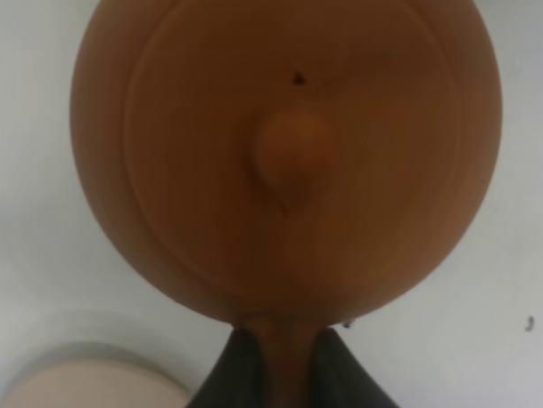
[INFO] farther from lens, the spot at (394,315) or the spot at (21,361): the spot at (21,361)
[INFO] estimated 3D distance, the spot at (210,334) to the spot at (135,343): 3.2 centimeters
[INFO] camera range to the spot at (66,339): 22.7 centimeters
[INFO] point-to-point distance the spot at (21,361)–the spot at (394,315): 15.8 centimeters
